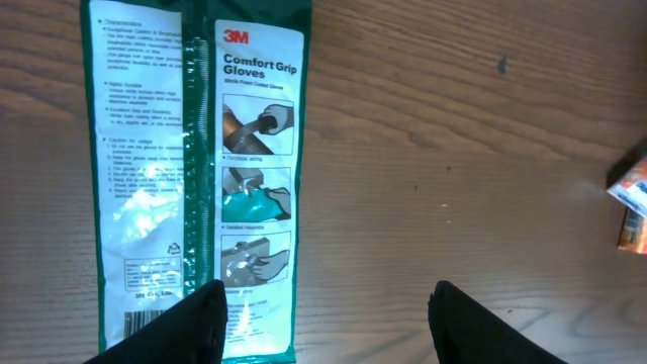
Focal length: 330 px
After a quarter turn to the right, which edge would the packet at (x=196, y=64) be closer to, the top or bottom?

Top

If the image were rotated 180 degrees, which side would the barcode at (x=135, y=319) be on, right or left?

Right

